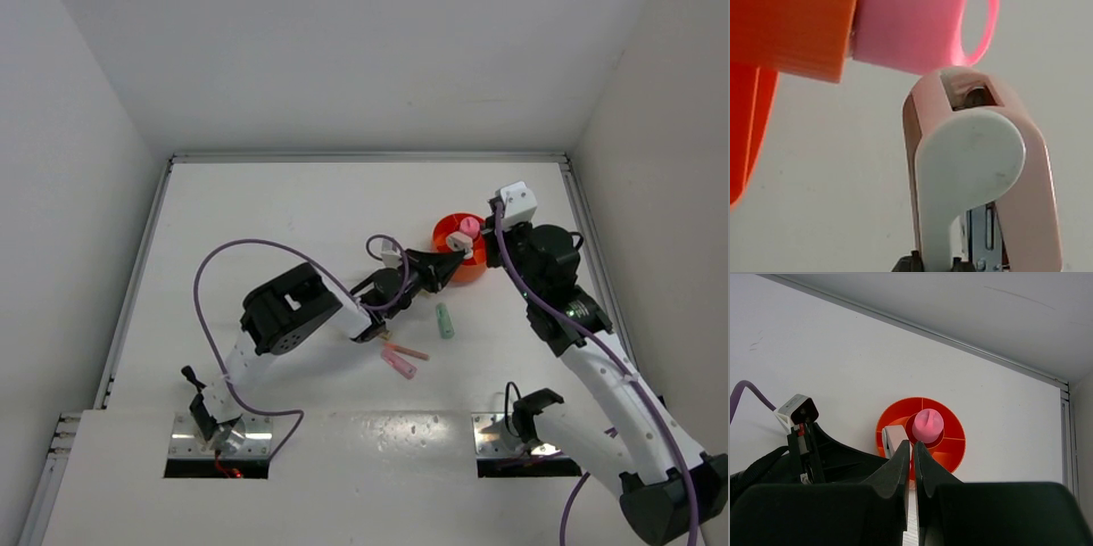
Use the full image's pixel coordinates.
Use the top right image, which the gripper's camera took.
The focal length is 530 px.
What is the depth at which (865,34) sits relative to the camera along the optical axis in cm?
15.5

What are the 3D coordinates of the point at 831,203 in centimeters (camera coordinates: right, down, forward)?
(-8.5, 7.2, 56.2)

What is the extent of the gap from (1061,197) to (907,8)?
1.597 ft

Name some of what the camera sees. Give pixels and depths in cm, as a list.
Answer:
- small white-and-pink stapler (985,185): 12.6 cm

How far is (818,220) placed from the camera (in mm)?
559

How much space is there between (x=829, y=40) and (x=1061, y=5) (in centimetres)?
51.2

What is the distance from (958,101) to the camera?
0.441 ft

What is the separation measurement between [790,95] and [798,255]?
165mm

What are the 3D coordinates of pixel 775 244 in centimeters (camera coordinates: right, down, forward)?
(-14.2, 11.4, 55.2)

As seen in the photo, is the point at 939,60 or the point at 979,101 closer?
the point at 979,101

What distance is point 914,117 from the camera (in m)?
0.13

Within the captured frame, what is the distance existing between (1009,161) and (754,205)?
46.8 centimetres

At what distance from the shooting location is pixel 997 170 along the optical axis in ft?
0.41

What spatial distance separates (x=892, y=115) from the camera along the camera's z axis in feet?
1.88

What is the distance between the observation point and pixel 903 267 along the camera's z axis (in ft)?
0.44

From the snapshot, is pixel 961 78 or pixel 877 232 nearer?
pixel 961 78

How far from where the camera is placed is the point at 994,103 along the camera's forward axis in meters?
0.13

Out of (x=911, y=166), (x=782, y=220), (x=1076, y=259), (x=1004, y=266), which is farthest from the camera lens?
(x=1076, y=259)
